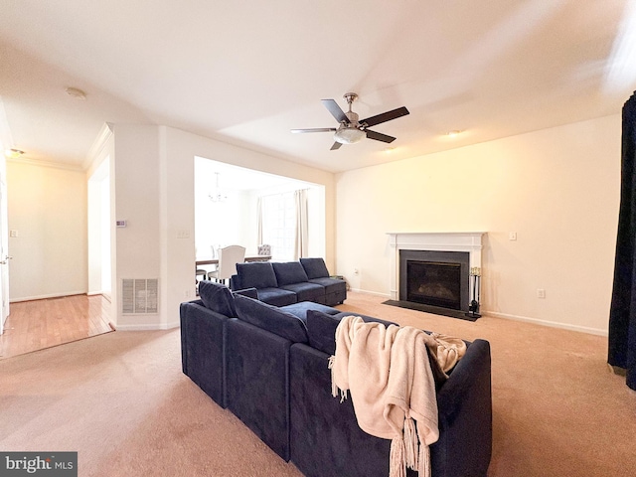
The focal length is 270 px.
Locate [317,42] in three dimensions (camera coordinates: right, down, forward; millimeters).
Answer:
(-4, -1550, 2111)

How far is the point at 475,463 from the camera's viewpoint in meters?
1.21

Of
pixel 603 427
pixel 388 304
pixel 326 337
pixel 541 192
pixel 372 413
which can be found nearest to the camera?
pixel 372 413

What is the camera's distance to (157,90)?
2.83m

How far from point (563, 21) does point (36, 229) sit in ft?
27.1

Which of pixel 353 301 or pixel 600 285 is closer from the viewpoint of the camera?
pixel 600 285

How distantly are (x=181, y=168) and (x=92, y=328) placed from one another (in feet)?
8.50

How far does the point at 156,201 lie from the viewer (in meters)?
3.86

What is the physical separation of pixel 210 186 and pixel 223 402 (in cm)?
692

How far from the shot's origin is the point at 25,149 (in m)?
4.68

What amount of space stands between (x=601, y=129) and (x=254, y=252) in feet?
27.3

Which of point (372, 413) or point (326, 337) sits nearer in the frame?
point (372, 413)

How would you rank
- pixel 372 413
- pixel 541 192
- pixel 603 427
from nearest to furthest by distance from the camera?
pixel 372 413
pixel 603 427
pixel 541 192

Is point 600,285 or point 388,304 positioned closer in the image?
point 600,285

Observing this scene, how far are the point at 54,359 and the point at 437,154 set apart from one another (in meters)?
6.12

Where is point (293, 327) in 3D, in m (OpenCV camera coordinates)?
(-0.14, 0.52, 1.55)

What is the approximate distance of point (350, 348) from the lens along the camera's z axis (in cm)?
119

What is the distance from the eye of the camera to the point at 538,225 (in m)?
3.97

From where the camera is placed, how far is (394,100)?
3020 mm

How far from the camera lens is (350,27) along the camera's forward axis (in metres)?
1.96

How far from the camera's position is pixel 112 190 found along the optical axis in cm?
381

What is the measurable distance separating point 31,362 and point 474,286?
19.1 feet

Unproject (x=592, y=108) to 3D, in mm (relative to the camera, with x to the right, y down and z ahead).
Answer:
(3327, -1570, 3236)
